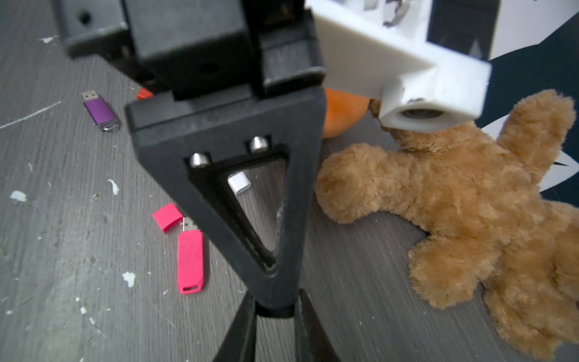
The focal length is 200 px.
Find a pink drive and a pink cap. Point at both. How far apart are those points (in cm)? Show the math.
Pink drive: at (190, 260), depth ≈ 15.6 cm
Pink cap: at (168, 218), depth ≈ 16.9 cm
Offset across the image ≈ 3.7 cm
Depth offset = 16.9 - 15.6 = 1.3 cm
Distance = sqrt(offset across the image^2 + depth offset^2) = sqrt(3.7^2 + 1.3^2) = 3.9 cm
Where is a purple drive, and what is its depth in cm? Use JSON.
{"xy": [100, 110], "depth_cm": 20.4}
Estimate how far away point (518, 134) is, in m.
0.196
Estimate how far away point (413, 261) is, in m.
0.208
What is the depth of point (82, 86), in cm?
22.0
